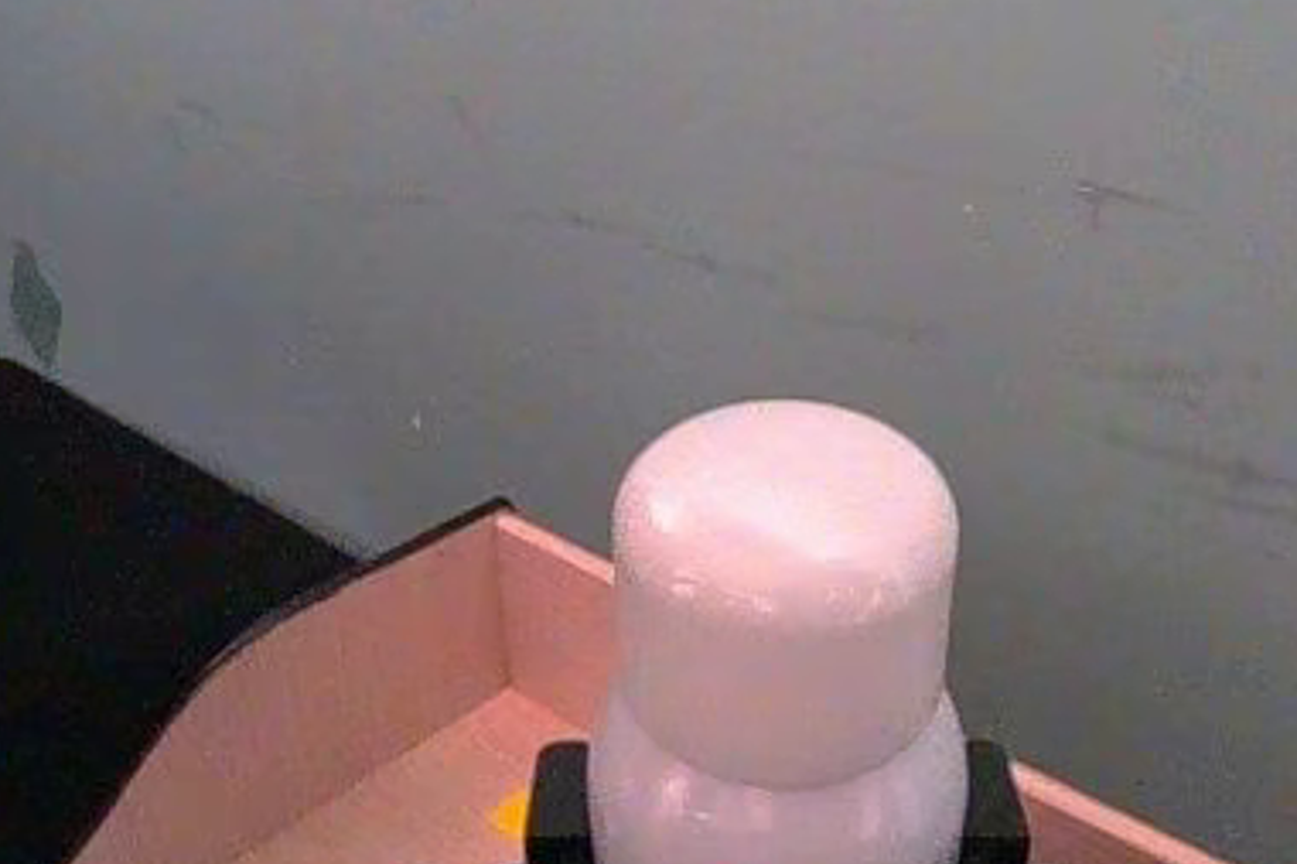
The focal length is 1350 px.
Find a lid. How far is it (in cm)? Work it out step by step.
Position in the image: (779, 531)
Edges: (785, 401), (785, 787)
Apparent size = 787 - 401 = 386 px
Actual size ≈ 3.8 cm
Distance = focal length × actual size / apparent size = 1350 × 3.8 / 386 = 13.3 cm
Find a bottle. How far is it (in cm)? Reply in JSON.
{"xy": [773, 753], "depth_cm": 12.6}
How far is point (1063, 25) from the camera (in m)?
0.299
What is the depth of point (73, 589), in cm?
56.5
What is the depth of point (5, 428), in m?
0.700
